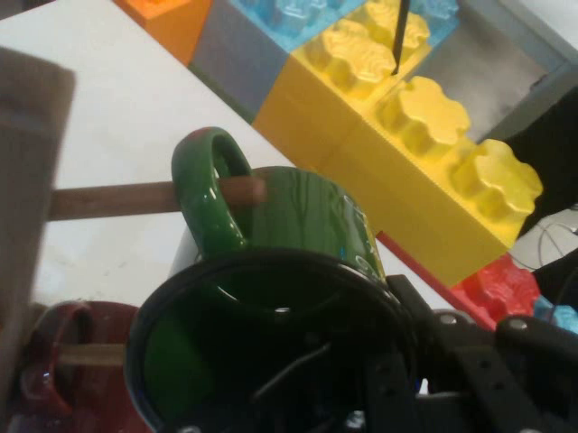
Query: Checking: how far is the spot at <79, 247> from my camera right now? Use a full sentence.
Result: By my estimate, the spot at <79, 247> is 452 mm from the camera.
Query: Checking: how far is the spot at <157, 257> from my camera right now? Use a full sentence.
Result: By my estimate, the spot at <157, 257> is 477 mm from the camera.
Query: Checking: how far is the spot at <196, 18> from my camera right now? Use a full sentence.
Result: By my estimate, the spot at <196, 18> is 887 mm from the camera.
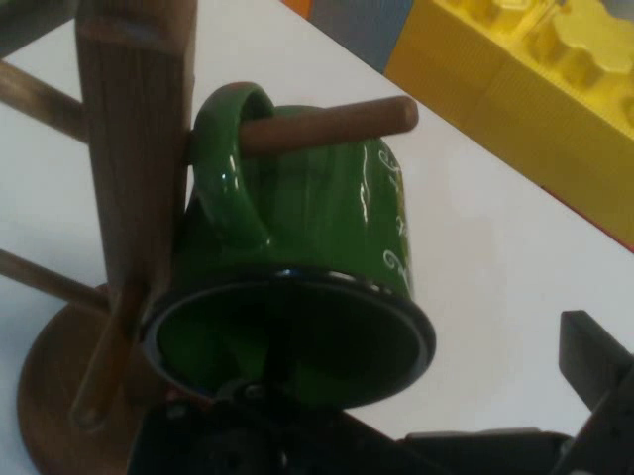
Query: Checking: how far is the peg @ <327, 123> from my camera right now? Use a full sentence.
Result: By my estimate, the peg @ <327, 123> is 148 mm from the camera.
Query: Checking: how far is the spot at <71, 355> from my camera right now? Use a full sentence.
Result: By my estimate, the spot at <71, 355> is 369 mm from the camera.
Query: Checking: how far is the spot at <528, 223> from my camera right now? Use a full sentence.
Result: By my estimate, the spot at <528, 223> is 535 mm from the camera.
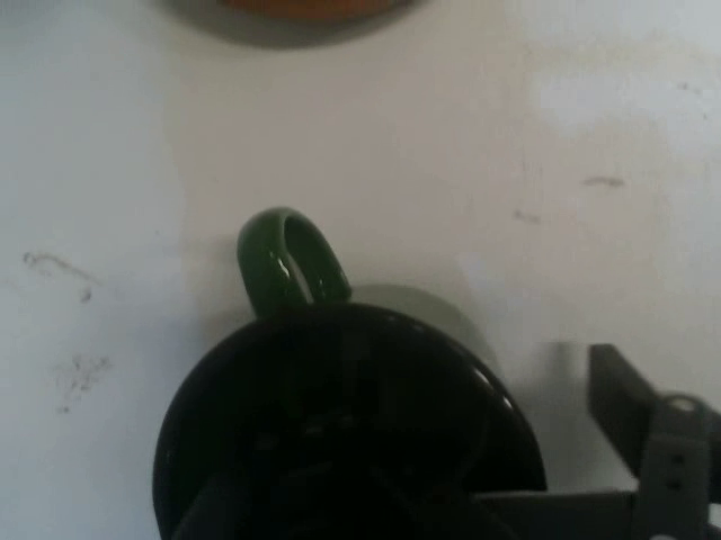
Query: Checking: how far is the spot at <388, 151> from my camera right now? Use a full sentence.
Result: By my estimate, the spot at <388, 151> is 217 mm from the camera.
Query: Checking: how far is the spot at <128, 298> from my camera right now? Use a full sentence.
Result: By my estimate, the spot at <128, 298> is 237 mm from the camera.
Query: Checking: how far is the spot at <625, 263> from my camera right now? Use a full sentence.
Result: By my estimate, the spot at <625, 263> is 210 mm from the camera.
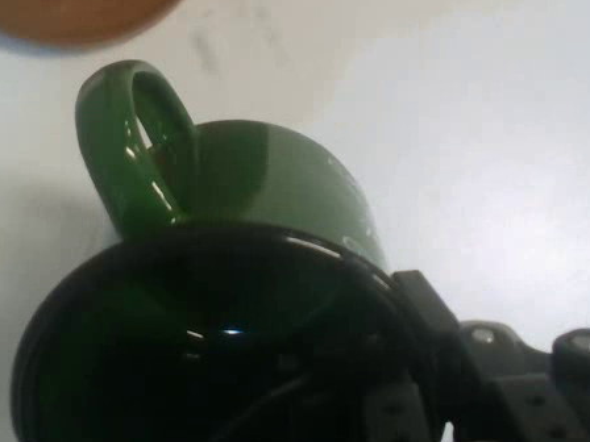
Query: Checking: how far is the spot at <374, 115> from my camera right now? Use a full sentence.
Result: By my estimate, the spot at <374, 115> is 381 mm from the camera.
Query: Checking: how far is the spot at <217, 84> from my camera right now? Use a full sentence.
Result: By my estimate, the spot at <217, 84> is 375 mm from the camera.
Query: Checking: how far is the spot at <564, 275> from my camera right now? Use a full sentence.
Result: By my estimate, the spot at <564, 275> is 383 mm from the camera.
